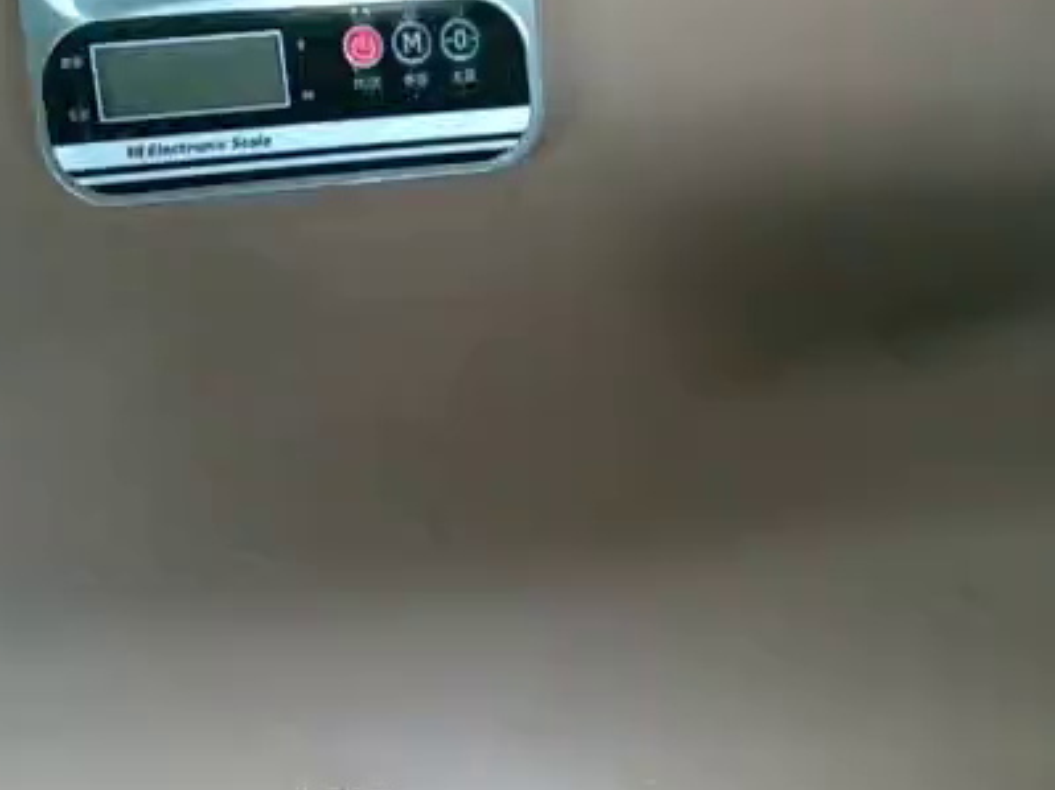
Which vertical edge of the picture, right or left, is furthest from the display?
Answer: right
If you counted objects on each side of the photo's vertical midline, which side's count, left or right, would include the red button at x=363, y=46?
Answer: left
